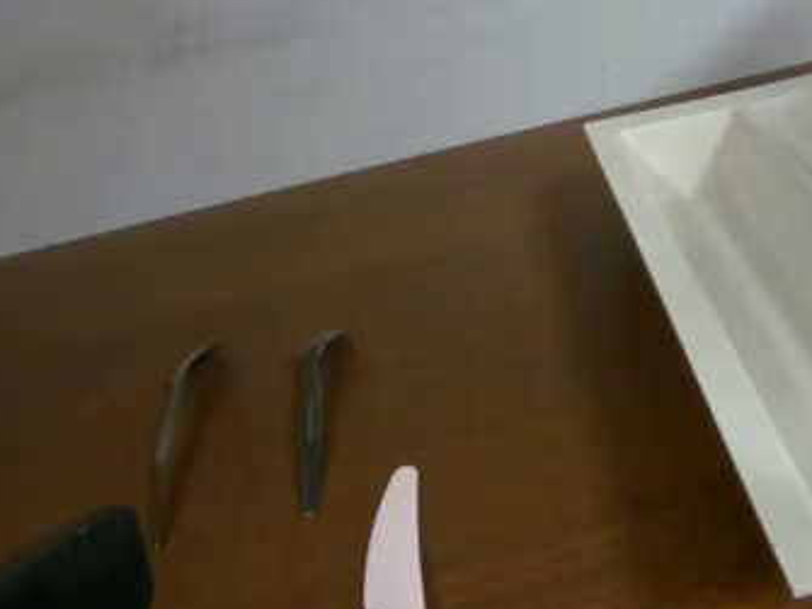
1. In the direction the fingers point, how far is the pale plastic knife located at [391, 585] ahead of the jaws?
13.7 centimeters
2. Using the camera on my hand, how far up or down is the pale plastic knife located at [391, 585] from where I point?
down 16.2 centimeters
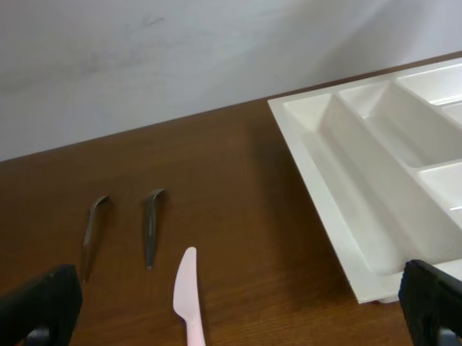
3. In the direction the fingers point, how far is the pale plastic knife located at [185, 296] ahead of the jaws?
13.9 centimeters
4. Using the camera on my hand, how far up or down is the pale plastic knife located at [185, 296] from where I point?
down 16.1 centimeters
